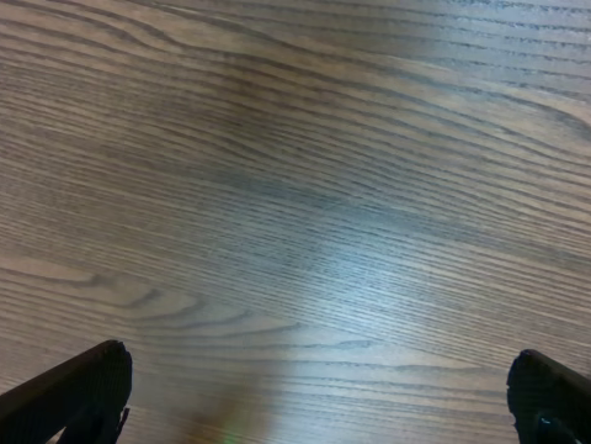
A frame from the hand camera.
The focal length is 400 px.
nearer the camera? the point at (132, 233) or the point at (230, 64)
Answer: The point at (230, 64).
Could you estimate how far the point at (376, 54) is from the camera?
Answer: 178mm.
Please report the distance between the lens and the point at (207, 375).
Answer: 292mm.
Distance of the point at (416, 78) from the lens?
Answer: 179mm.
